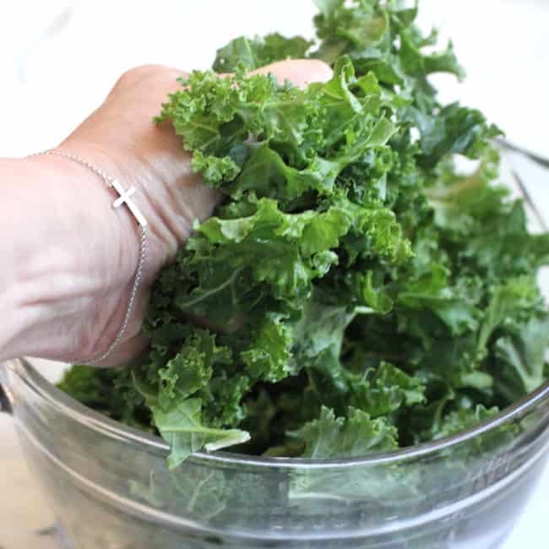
**Of the spot at x=125, y=229 and the spot at x=502, y=297, which has the smaller depth?**
the spot at x=125, y=229

**How far do you reckon the spot at x=135, y=303 is from the cross charm on bracelet at x=127, y=201? No need to be exact.**
~4 cm

**Estimate the distance between the camera and the cross charm on bracelet. No need to be exact.**
~35 cm

**So how far away from us is the spot at x=135, y=303 in this picture? No need to be exact.**
~38 cm

**Along the viewing direction, how far away is the spot at x=144, y=379? No need to be exact.**
~39 cm

